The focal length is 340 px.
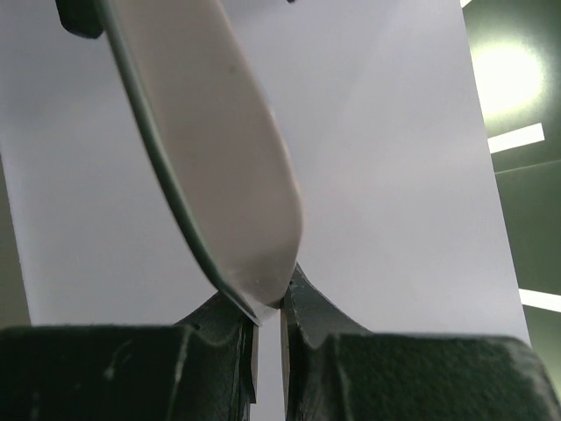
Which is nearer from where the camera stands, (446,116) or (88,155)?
(88,155)

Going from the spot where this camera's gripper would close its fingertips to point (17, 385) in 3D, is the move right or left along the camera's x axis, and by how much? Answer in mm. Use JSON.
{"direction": "left", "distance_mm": 19}

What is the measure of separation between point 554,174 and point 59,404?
1.115 m

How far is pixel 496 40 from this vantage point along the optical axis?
123.9cm

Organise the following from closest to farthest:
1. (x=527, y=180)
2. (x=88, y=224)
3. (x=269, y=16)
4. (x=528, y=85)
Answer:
(x=88, y=224)
(x=269, y=16)
(x=527, y=180)
(x=528, y=85)

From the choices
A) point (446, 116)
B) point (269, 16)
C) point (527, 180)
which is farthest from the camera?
point (527, 180)

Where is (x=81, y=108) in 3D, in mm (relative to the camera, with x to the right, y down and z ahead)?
(-347, -183, 592)

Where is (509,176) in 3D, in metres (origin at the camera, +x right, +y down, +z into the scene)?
(0.633, -0.101, 0.938)

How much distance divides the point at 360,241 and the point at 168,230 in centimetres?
35.5

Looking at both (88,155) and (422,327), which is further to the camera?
(422,327)

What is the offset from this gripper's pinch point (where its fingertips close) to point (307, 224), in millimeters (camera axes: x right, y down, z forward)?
(53, 1, 489)

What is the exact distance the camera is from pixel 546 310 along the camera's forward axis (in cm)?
133.2

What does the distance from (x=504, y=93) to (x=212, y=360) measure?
1647 millimetres

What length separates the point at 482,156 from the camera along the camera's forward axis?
71.9 cm

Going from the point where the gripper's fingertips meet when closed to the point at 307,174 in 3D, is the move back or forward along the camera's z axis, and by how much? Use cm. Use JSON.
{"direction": "forward", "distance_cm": 49.4}

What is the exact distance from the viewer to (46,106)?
58.2cm

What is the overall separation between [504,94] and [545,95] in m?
0.132

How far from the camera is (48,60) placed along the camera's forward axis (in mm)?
587

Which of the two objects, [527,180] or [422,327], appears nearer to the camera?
[422,327]

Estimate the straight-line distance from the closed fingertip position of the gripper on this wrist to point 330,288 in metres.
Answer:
0.516

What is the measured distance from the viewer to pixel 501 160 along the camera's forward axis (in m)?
1.510

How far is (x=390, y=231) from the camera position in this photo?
67.0 cm

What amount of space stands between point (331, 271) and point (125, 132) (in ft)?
1.473

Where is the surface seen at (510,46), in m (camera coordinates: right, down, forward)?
(0.836, -0.607, 1.232)

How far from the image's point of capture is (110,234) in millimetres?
588

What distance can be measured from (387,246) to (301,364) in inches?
25.87

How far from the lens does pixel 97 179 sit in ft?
1.936
